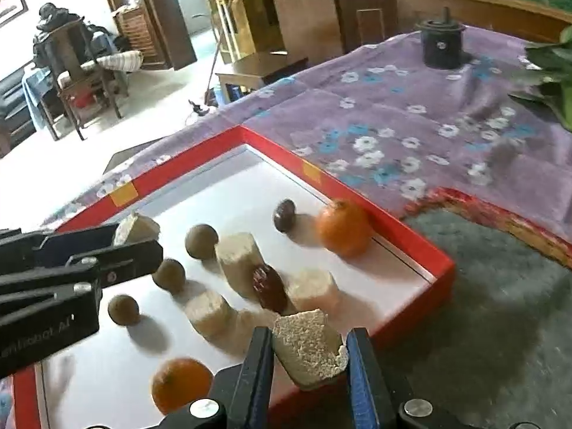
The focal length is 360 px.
the pale dried slice at (311, 350) width (real) (centimetres): 2.1
distance from camera to the orange at (183, 380) (centimetres): 15.9
the pale dried slice at (311, 350) ↔ the orange at (183, 380) distance (centimetres): 8.2
range to the pale dried slice at (311, 350) (centimetres): 11.2
